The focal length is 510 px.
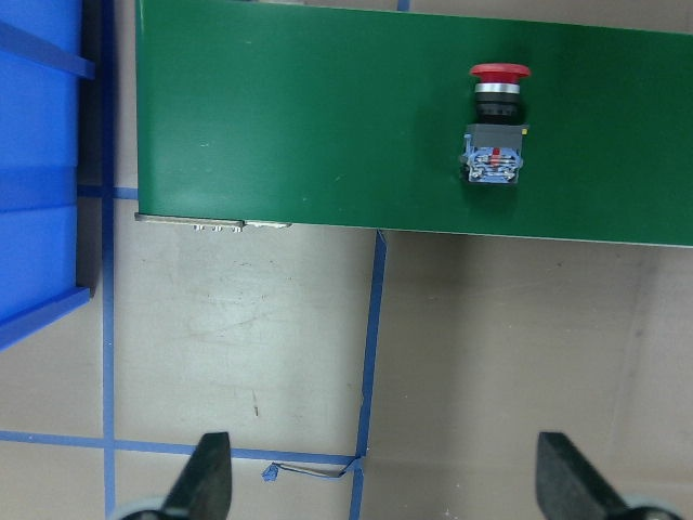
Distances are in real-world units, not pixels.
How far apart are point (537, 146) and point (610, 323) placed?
0.653 feet

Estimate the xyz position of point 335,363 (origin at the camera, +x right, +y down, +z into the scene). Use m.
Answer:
(-0.019, 0.098, 0.479)

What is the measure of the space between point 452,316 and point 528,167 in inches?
6.17

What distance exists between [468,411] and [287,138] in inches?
12.15

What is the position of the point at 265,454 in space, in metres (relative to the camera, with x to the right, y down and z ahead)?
(-0.088, 0.191, 0.498)

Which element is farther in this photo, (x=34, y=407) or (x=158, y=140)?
(x=34, y=407)

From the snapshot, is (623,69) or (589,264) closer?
(623,69)

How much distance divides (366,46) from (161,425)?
39.2cm

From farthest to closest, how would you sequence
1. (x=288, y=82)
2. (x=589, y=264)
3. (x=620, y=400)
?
(x=620, y=400) → (x=589, y=264) → (x=288, y=82)

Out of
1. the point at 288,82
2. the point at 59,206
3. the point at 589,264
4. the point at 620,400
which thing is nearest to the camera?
the point at 288,82

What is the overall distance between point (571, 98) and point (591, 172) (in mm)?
58

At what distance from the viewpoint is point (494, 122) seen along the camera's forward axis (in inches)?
14.25

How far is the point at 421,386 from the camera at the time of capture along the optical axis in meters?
0.484

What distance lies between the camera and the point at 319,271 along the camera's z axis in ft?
1.505

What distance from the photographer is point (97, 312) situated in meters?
0.466

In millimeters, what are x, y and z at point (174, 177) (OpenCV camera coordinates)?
(-133, -61, 372)

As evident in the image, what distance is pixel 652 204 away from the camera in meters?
0.387

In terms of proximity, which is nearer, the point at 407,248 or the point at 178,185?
the point at 178,185

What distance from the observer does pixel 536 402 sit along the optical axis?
489 millimetres

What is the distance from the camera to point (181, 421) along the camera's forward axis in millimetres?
491

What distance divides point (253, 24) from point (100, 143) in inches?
7.00

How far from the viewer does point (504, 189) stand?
15.00 inches

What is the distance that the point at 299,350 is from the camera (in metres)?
0.475
